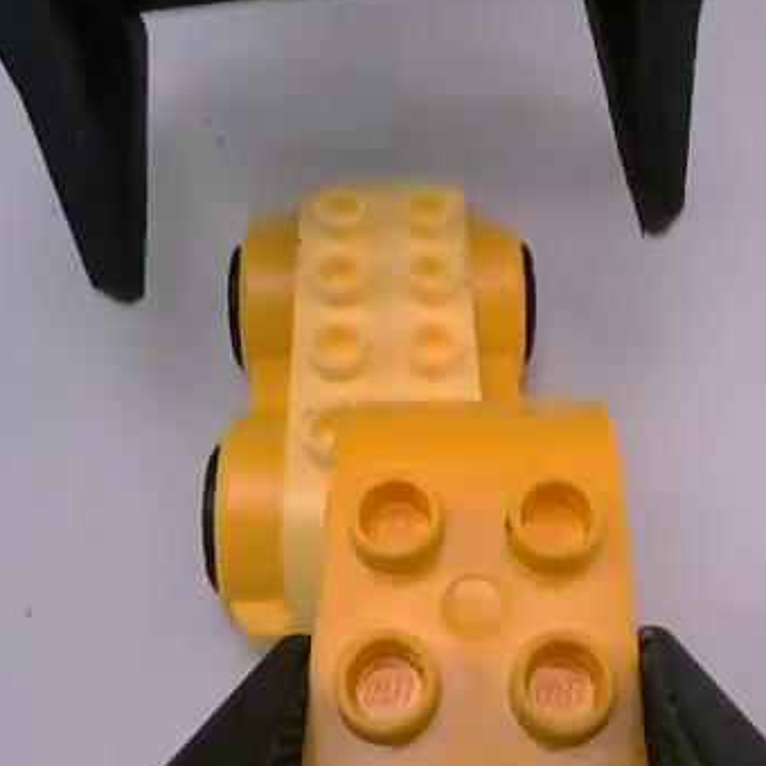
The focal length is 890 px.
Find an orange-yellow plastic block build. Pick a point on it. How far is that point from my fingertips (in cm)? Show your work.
Where the fingertips would meet: pixel (473, 681), depth ~ 9.5 cm
Orange-yellow plastic block build: pixel (476, 731), depth ~ 8.2 cm
Forward = object depth - fingertip depth = 8.2 - 9.5 = -1.3 cm
Right of the fingertips ~ 0.0 cm
Down from the fingertips ~ 0.0 cm
Total distance = sqrt(forward**2 + right**2 + down**2) = sqrt((-1.3)**2 + 0.0**2 + 0.0**2) = 1.3 cm
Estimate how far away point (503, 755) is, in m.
0.081
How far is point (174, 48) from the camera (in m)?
0.258
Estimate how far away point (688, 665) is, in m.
0.082
